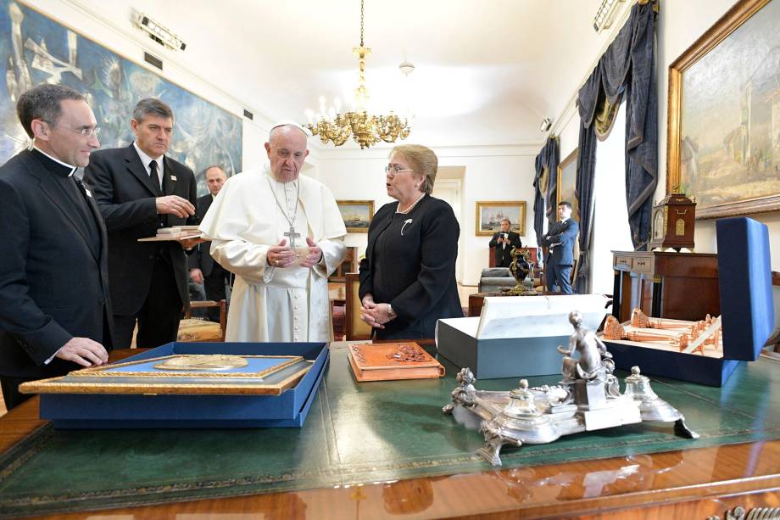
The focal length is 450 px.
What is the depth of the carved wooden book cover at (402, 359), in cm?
133.4
